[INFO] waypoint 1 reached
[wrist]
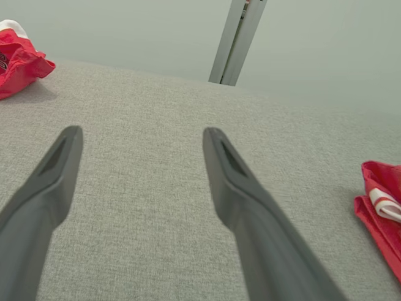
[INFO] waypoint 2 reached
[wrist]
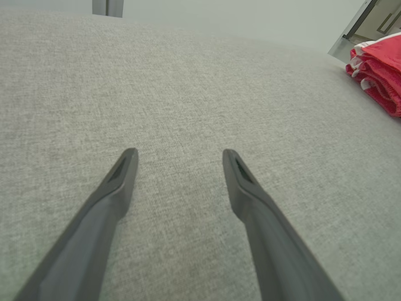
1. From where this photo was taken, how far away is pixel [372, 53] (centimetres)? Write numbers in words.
thirty-four centimetres
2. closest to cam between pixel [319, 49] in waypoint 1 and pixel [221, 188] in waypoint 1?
pixel [221, 188] in waypoint 1
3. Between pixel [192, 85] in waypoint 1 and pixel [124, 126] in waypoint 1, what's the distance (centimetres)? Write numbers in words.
eighteen centimetres
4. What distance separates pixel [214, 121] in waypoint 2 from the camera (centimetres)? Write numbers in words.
fifteen centimetres
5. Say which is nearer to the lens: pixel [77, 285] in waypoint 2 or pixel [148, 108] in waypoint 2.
pixel [77, 285] in waypoint 2
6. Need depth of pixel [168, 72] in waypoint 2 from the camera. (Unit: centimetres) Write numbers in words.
eighteen centimetres
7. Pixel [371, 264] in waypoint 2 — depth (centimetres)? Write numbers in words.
thirteen centimetres
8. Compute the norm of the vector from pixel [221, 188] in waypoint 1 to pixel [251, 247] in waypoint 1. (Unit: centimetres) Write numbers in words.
two centimetres
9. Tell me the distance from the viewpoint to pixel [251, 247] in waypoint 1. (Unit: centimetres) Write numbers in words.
eight centimetres
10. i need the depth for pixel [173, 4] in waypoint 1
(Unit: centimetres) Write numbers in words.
sixty-nine centimetres
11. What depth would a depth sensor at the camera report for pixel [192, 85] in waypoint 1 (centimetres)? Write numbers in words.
forty-six centimetres
